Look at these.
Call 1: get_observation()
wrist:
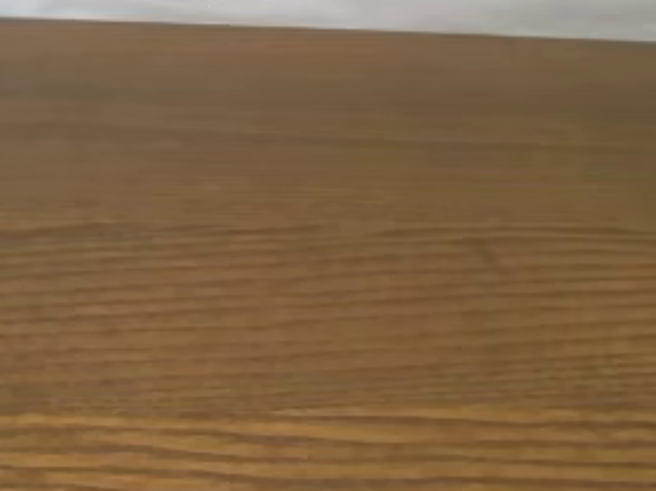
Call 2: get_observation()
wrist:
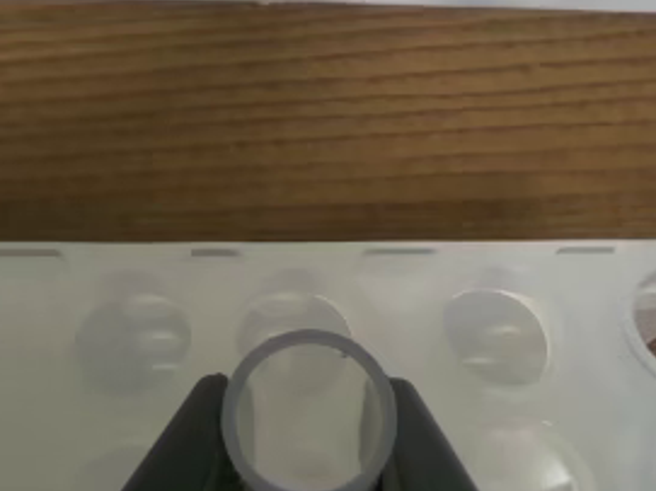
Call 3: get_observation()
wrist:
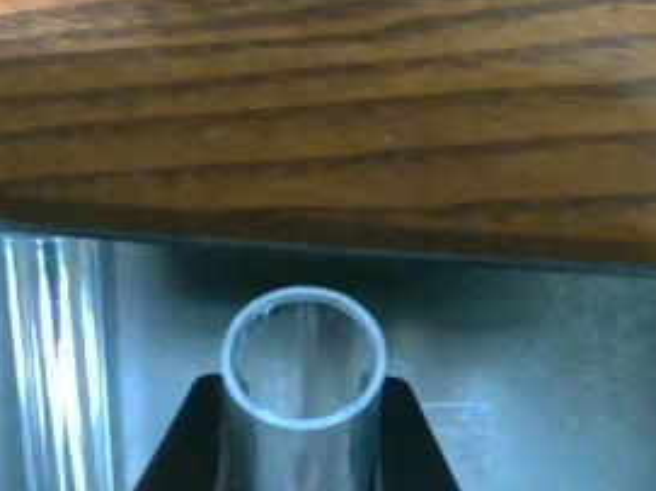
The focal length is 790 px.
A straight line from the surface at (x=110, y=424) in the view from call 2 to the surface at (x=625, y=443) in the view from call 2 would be 8cm long.
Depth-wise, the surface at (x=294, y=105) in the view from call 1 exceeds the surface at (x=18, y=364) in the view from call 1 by 19cm.
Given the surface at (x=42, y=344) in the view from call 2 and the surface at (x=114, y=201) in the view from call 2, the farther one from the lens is the surface at (x=114, y=201) in the view from call 2.
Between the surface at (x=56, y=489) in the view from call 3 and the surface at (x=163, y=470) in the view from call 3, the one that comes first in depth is the surface at (x=163, y=470) in the view from call 3.
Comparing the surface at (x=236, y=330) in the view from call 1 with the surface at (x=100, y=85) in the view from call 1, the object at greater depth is the surface at (x=100, y=85) in the view from call 1.
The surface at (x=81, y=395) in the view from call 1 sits 31cm from the camera.
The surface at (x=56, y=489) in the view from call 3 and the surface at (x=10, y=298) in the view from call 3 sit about 4cm from each other.
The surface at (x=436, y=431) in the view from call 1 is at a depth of 31cm.
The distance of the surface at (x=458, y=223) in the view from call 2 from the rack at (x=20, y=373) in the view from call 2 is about 15cm.
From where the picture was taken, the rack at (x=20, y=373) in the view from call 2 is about 12cm away.
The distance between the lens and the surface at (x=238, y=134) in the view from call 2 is 24cm.
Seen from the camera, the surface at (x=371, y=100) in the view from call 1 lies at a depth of 53cm.
